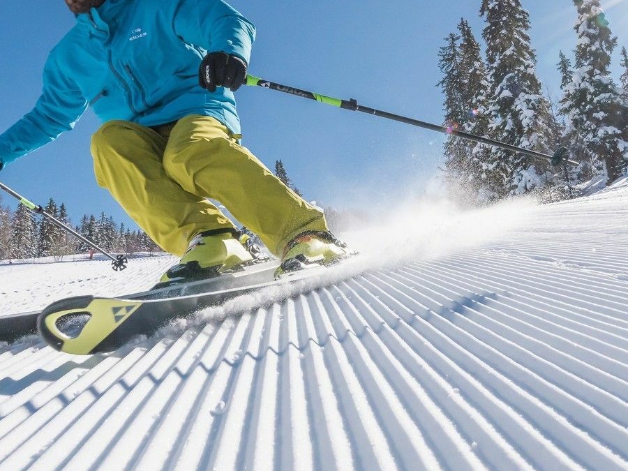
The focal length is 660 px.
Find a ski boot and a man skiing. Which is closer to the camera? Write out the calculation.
Ski boot: at (209, 257), depth ~ 186.4 cm
Man skiing: at (159, 113), depth ~ 205.8 cm
Compare the depths: 186.4 < 205.8
Closer: ski boot
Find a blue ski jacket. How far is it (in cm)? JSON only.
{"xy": [132, 63], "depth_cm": 206.8}
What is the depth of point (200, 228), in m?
1.919
